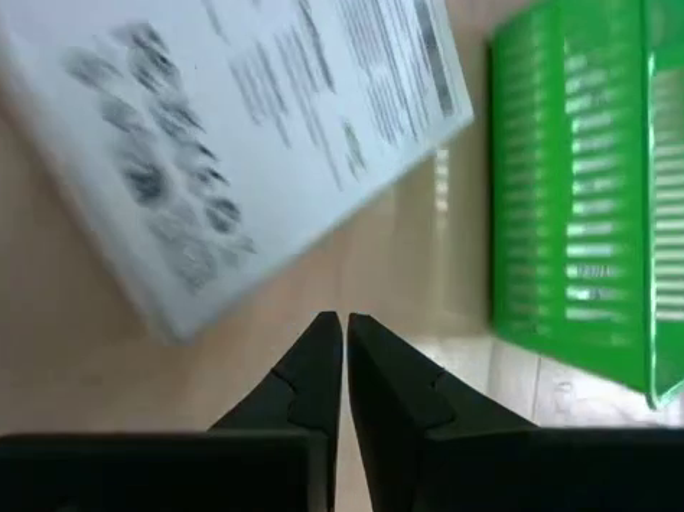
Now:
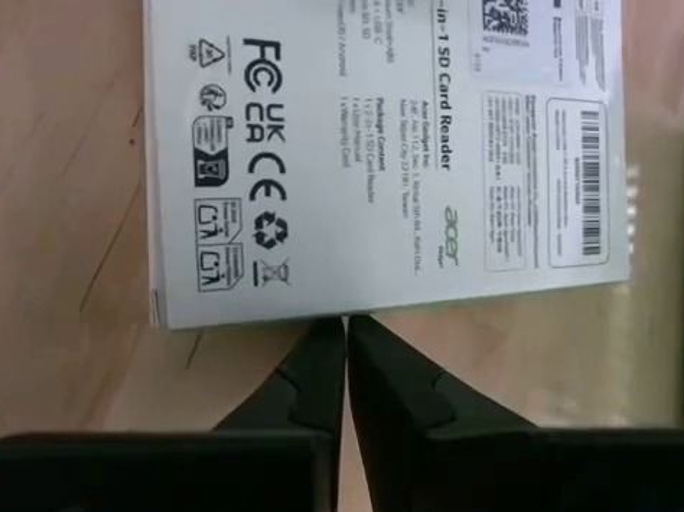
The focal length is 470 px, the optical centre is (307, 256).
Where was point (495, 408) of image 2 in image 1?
on the gripper
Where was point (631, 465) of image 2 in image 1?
on the gripper
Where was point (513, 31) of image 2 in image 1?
out of view
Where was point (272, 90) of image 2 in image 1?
out of view
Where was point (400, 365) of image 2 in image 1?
on the gripper
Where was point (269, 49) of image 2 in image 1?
out of view
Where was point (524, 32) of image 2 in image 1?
out of view
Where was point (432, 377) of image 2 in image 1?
on the gripper
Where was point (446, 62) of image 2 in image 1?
out of view
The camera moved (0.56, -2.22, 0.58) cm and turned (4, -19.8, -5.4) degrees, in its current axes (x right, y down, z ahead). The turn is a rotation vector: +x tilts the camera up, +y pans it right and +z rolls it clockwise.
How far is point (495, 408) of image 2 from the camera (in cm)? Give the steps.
Match in image 1: it moves with the camera, so can't triangulate
Depth by eye ≈ 6.3 cm
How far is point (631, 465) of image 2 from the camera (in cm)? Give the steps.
Match in image 1: it moves with the camera, so can't triangulate
Depth by eye ≈ 3.4 cm
